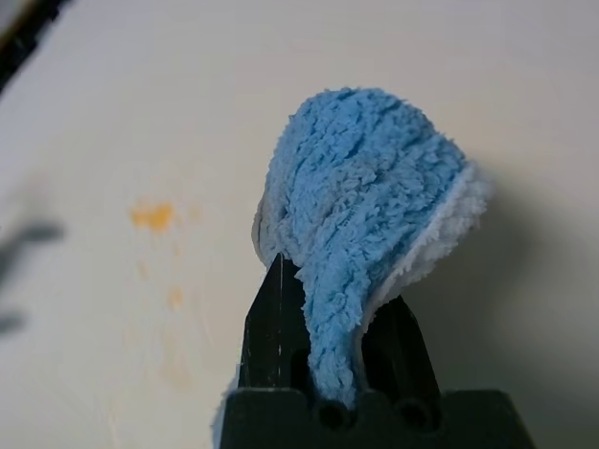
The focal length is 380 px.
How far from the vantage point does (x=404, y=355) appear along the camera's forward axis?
77 millimetres

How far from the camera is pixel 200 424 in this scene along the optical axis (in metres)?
0.200

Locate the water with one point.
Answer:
(151, 213)

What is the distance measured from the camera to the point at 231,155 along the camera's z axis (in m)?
0.283

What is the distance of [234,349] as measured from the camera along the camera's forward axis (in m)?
0.210

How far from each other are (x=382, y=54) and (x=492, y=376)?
0.201 meters

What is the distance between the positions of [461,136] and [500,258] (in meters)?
0.068

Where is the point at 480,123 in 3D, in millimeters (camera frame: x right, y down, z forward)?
(93, -52, 194)

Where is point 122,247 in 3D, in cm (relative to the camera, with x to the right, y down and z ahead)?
(-14.4, 1.9, 30.4)

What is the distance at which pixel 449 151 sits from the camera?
0.281 feet

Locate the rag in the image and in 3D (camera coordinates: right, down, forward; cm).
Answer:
(369, 206), at (1.5, -0.4, 8.0)

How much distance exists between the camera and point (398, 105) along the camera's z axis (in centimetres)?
9.2

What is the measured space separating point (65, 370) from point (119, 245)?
0.100m

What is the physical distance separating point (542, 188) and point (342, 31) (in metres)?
0.186

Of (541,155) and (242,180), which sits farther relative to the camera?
(242,180)

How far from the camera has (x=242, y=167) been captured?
270 mm

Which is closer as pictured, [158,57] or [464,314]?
[464,314]

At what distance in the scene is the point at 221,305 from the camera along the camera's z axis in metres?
0.227

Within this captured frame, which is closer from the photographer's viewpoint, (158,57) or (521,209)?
(521,209)
